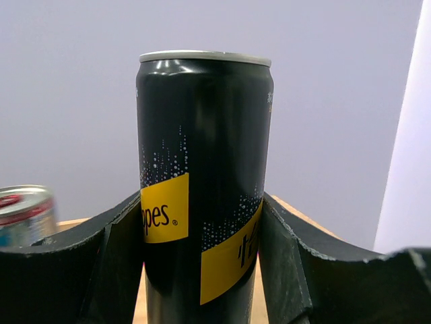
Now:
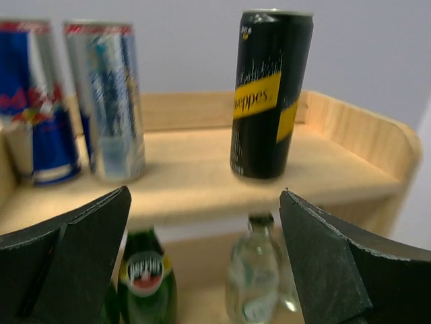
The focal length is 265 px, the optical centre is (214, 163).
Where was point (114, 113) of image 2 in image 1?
hidden
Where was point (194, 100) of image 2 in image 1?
hidden
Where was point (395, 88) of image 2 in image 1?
[354, 170]
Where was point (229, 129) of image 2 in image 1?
hidden
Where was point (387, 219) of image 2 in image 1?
out of view
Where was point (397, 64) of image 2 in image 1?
[352, 149]
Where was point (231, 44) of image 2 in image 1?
hidden
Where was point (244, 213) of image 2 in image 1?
out of view
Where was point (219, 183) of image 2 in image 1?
out of view
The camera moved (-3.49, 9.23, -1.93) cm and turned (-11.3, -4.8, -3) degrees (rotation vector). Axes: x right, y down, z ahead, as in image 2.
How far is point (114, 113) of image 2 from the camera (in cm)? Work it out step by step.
Match in image 1: hidden, so can't triangulate
Depth ≈ 21.9 cm
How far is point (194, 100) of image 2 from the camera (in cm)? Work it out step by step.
Match in image 1: hidden, so can't triangulate
Depth ≈ 37.8 cm
